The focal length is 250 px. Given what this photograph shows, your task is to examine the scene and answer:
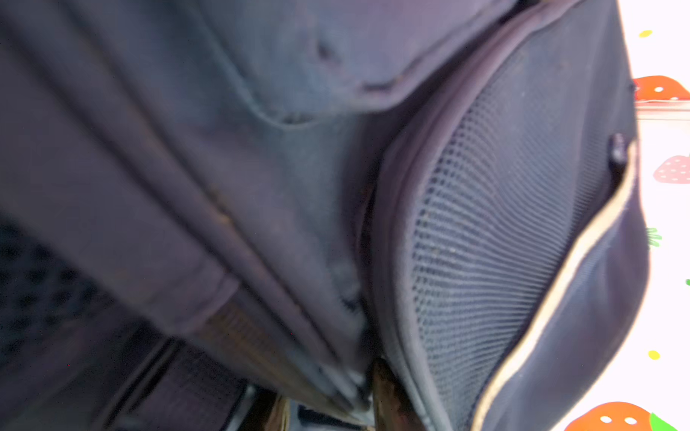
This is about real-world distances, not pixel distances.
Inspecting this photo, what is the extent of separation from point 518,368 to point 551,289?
34mm

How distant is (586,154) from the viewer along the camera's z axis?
0.402ft

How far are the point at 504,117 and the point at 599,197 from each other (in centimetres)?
10.0

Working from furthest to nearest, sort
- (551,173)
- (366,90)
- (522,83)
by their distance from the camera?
(551,173)
(522,83)
(366,90)

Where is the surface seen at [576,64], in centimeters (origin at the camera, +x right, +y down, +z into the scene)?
(8.8, -5.3, 10.3)

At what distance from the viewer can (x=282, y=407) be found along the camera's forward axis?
72mm

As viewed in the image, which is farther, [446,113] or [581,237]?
[581,237]

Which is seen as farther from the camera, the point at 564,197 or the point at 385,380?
the point at 564,197

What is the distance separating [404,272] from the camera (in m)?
0.06

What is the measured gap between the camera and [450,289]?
76 mm

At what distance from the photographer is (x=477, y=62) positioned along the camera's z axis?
6.4 centimetres

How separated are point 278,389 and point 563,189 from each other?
12.7 cm

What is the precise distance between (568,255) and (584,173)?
3.7 centimetres

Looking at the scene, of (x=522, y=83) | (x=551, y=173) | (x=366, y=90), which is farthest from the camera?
(x=551, y=173)

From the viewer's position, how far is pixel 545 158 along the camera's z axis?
97 millimetres

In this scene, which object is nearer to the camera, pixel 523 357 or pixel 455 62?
pixel 455 62

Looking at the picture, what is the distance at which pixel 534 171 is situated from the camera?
9.2 cm

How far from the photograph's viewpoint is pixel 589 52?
0.11 meters

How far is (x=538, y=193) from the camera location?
0.316 feet

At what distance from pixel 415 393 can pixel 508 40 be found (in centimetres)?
9.1

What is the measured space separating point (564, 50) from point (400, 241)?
9.2cm

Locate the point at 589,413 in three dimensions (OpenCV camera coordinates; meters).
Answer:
(0.530, 0.402, 0.554)

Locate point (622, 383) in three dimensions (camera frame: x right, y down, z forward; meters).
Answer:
(0.581, 0.328, 0.542)
